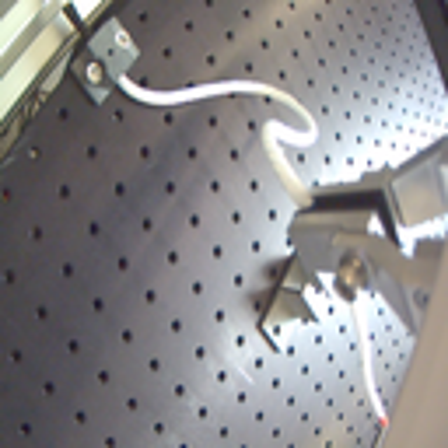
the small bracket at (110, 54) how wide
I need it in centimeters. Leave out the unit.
2.3
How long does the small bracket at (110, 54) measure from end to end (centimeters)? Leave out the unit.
3.5
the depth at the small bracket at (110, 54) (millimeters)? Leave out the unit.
200
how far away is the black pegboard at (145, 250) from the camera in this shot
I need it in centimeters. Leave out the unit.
22.1
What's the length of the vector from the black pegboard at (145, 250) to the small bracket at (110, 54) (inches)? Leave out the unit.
3.6
